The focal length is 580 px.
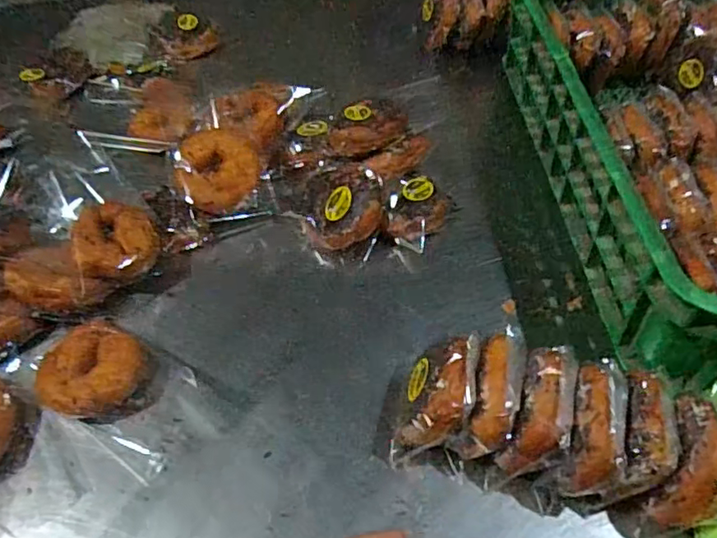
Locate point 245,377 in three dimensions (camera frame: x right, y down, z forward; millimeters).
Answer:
(-109, 104, 559)

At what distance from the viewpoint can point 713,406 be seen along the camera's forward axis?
42.4 cm

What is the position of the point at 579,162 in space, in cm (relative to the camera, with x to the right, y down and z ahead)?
(23.5, -11.3, 61.8)

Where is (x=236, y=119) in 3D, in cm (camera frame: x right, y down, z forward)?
(-14.9, -18.3, 71.0)

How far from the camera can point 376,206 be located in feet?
2.090

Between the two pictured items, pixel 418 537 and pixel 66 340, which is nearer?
pixel 418 537

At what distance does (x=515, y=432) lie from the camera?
445 millimetres

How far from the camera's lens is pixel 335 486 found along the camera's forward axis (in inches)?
19.36

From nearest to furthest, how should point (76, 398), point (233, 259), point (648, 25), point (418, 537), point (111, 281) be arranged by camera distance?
point (418, 537), point (76, 398), point (111, 281), point (233, 259), point (648, 25)

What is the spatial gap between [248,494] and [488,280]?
1.093 ft

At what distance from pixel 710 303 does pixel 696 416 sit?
0.275 feet

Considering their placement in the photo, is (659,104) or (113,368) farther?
(659,104)

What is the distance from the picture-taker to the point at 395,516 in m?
0.470

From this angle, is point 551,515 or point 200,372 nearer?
point 551,515

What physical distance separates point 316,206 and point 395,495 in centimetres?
32.8

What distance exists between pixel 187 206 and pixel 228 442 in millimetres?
278

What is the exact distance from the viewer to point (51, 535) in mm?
475

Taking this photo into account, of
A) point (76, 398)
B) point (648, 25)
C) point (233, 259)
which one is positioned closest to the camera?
point (76, 398)

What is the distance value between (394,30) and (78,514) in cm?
77.1

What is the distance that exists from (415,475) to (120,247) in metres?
0.376

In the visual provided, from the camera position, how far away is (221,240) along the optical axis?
0.668 meters

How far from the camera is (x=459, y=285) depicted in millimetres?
635

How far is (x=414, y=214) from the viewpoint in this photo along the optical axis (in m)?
0.662
